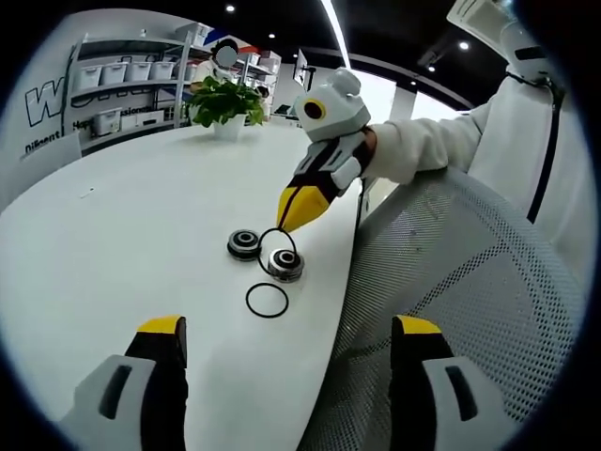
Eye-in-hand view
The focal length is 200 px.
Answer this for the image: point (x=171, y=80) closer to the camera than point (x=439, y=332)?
Nope
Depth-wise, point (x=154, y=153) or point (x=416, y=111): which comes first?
Point (x=154, y=153)
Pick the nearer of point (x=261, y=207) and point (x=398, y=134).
Point (x=398, y=134)
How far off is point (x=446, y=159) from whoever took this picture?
0.230 m
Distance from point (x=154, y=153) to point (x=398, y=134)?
0.742 m
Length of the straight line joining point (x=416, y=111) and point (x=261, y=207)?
5.906 m
